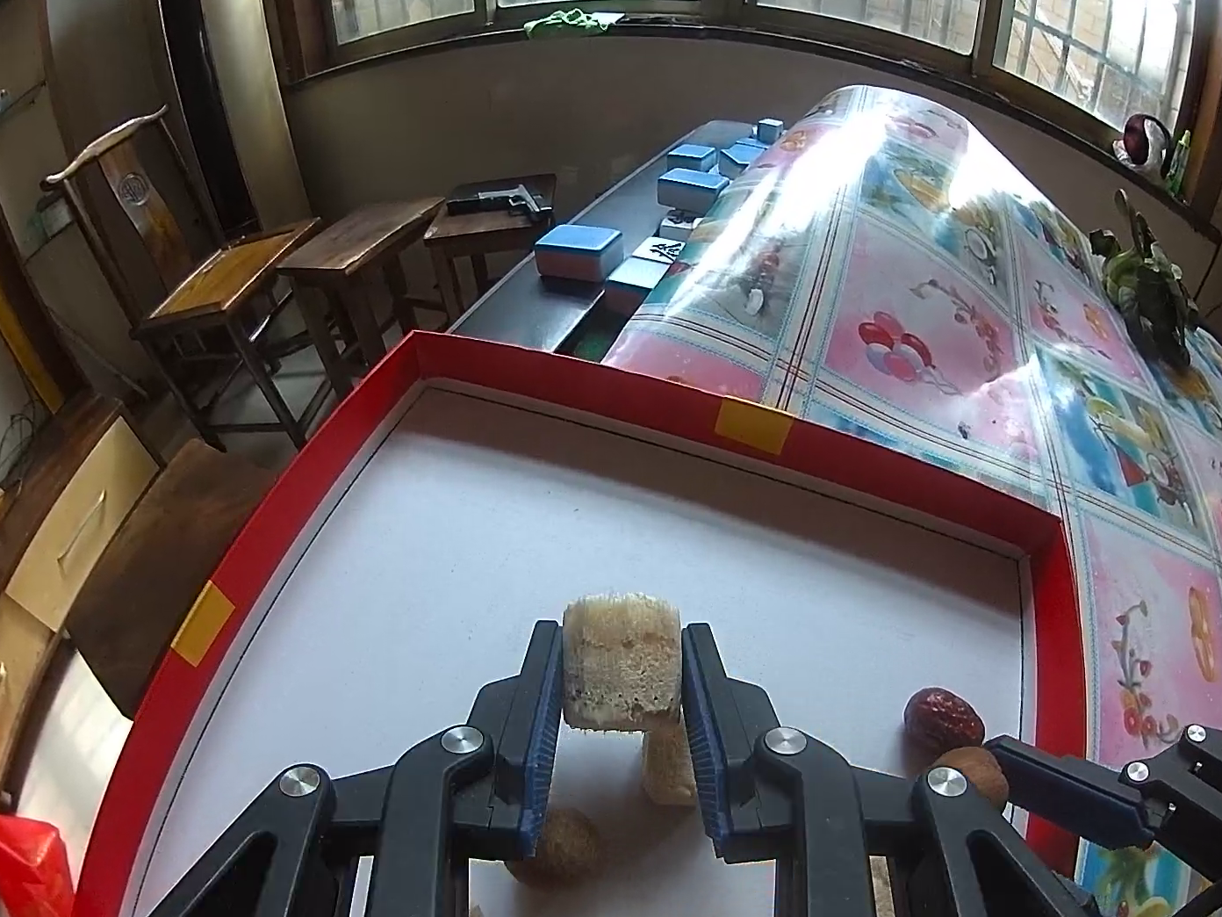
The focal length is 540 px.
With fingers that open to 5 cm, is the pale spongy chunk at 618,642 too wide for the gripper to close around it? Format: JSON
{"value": false}
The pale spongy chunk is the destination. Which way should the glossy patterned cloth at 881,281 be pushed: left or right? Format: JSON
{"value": "left"}
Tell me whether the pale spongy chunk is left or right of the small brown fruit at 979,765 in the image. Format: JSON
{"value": "left"}
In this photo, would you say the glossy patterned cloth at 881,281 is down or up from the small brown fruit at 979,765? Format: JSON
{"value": "up"}
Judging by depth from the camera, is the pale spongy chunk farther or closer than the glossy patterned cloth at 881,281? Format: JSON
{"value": "closer"}
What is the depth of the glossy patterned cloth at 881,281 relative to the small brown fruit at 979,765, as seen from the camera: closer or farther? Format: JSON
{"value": "farther"}
